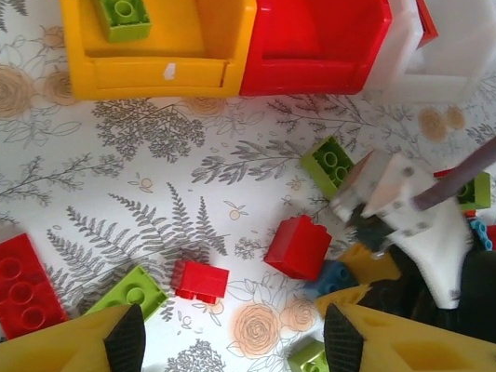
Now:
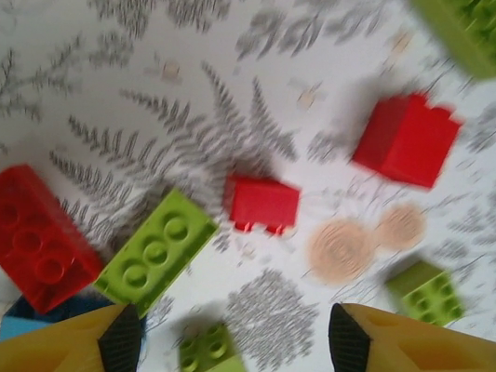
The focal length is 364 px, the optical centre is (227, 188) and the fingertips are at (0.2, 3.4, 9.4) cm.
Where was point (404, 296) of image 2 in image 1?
[302, 365]
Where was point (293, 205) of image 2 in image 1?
[224, 282]
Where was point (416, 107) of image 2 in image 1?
[305, 223]
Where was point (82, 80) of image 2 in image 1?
[83, 182]
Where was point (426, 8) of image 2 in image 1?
[310, 167]
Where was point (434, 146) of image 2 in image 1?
[316, 250]
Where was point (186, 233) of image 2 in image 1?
[142, 301]
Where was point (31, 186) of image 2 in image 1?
[35, 249]
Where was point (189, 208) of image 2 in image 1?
[147, 281]
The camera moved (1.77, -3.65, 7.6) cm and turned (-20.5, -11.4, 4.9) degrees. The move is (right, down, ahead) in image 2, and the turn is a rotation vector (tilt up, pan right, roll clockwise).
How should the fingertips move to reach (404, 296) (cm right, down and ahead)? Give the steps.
Same point in image 1: (302, 365)
Lens distortion: small
With the camera's turn undone = (302, 365) rotated by (20.5, 11.4, -4.9) degrees = (380, 219)
Parallax in y = 219 - 296 = -77 px
Pixels from centre = 219 - 188 = 31 px
Depth = (focal length * move down - pixels from centre * move ahead) / parallax = (364 * (-3.65) - 31 * 7.6) / (-77) = (-1328.6 - 235.6) / (-77) = -1564.2 / (-77) = 20.3 cm
Right of the camera = (x - centre x) * depth / focal length = (404 - 227) * 20.3 / 364 = 9.9 cm
Down from the camera = (y - centre y) * depth / focal length = (296 - 188) * 20.3 / 364 = 6.0 cm
Offset = (right, down, depth) - fingertips = (9.9, 6.0, 20.3) - (0.2, 3.4, 9.4) = (9.7, 2.6, 10.9) cm
Between the fingers? no
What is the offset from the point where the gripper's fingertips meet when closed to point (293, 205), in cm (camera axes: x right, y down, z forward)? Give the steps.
Same point in image 1: (224, 282)
Lens distortion: small
With the camera's turn undone = (224, 282) rotated by (20.5, 11.4, -4.9) degrees = (300, 147)
Parallax in y = 147 - 205 = -58 px
Pixels from centre = 147 - 188 = -41 px
Depth = (focal length * move down - pixels from centre * move ahead) / parallax = (364 * (-3.65) - (-41) * 7.6) / (-58) = (-1328.6 - (-311.6)) / (-58) = -1017 / (-58) = 17.5 cm
Right of the camera = (x - centre x) * depth / focal length = (293 - 227) * 17.5 / 364 = 3.2 cm
Down from the camera = (y - centre y) * depth / focal length = (205 - 188) * 17.5 / 364 = 0.8 cm
Offset = (right, down, depth) - fingertips = (3.2, 0.8, 17.5) - (0.2, 3.4, 9.4) = (3.0, -2.6, 8.1) cm
Between the fingers? no
